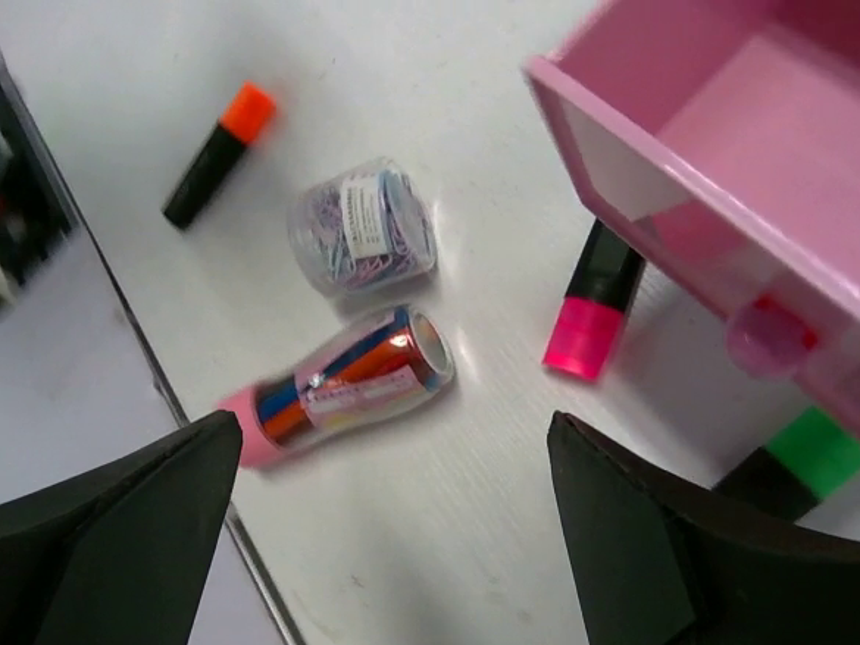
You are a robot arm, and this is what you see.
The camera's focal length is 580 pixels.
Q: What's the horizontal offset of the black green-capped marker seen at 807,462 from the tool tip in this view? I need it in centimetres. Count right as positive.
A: +15.0
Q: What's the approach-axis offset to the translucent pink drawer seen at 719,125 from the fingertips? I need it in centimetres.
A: 8.4
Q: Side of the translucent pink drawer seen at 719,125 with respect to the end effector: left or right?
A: right
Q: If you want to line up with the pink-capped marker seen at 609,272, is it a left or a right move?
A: right
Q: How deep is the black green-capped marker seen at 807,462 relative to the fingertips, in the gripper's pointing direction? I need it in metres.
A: 0.023
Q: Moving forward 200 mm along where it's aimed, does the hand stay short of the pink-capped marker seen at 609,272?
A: No
